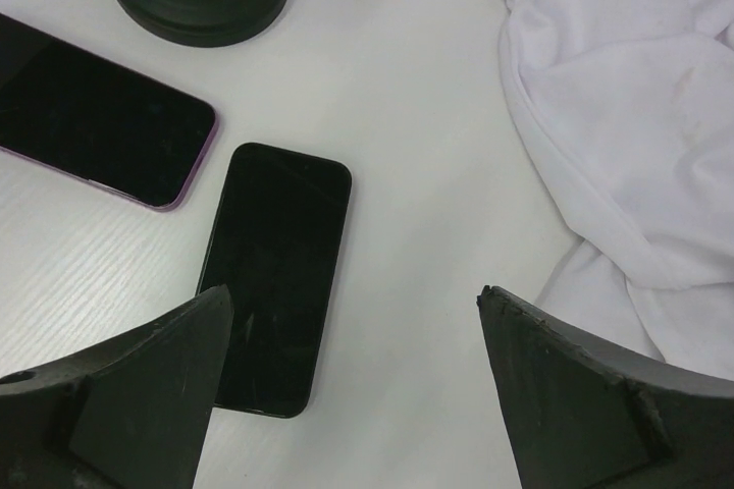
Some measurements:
[request] The phone near 27,92: left or right of the hand?
[reply] left
[request] How far must you still advance to be level with the white cloth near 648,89? Report lengths in centimetres.
[reply] 16.4 centimetres
[request] left/right distance from the fingertips to the white cloth
Report lengths in centimetres.
[reply] 18.0 centimetres right
